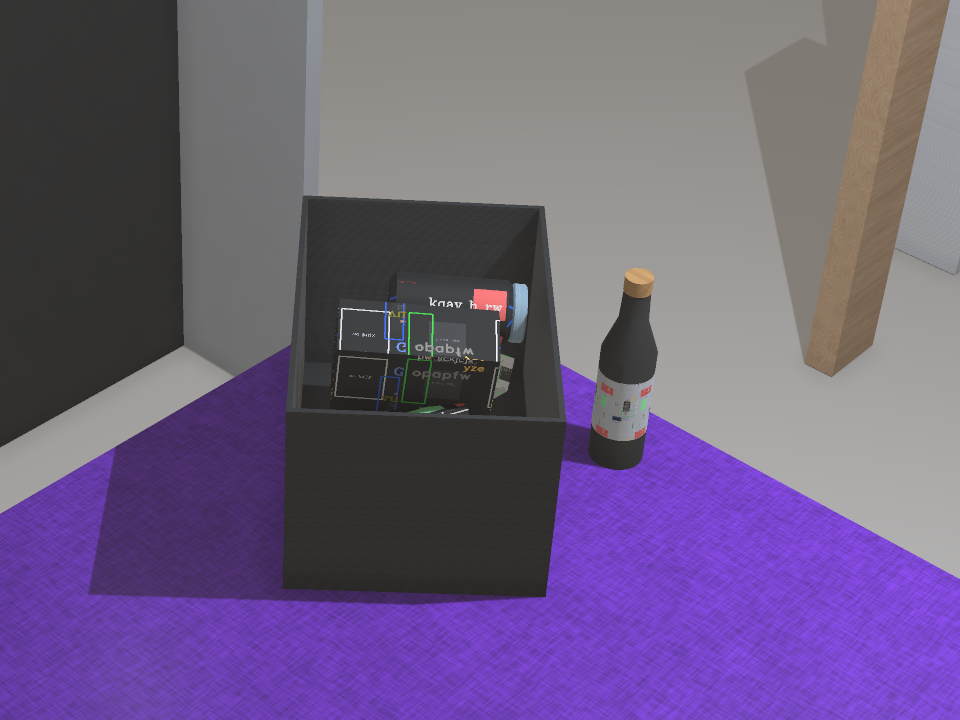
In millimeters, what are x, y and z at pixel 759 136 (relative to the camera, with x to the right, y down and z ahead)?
(622, -498, 4547)

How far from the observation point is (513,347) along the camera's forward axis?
7.567 feet

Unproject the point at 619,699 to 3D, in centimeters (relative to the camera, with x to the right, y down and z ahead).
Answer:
(13.1, 31.9, 191.8)

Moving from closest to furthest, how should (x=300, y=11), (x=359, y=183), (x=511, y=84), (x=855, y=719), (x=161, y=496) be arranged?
(x=855, y=719) → (x=161, y=496) → (x=300, y=11) → (x=359, y=183) → (x=511, y=84)

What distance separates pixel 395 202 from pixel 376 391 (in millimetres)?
265

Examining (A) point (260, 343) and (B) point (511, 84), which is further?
(B) point (511, 84)

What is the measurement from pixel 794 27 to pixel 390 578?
3281 millimetres

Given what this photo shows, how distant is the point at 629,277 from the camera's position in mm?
2081

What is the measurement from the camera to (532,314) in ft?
7.326

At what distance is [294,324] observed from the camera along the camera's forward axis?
1993 mm

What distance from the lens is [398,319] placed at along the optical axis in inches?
78.84

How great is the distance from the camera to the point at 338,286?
88.61 inches

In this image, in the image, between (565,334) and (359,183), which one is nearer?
(565,334)

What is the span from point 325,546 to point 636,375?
38.2 centimetres

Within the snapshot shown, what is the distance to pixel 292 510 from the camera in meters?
1.950

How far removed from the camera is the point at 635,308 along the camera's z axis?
2.091 meters

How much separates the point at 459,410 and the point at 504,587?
0.592 feet
